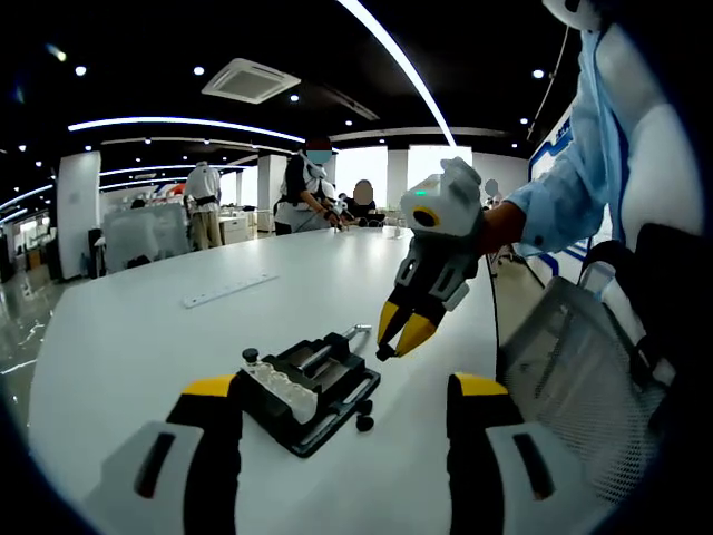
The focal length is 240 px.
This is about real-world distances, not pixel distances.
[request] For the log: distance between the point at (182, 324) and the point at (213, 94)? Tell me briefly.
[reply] ~316.6 cm
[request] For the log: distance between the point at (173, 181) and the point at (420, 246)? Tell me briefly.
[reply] ~768.6 cm
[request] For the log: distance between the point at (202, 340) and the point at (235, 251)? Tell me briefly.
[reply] ~73.3 cm
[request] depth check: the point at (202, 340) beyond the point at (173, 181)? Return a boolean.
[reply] False
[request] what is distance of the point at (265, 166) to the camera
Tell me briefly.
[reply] Approximately 562.7 cm.
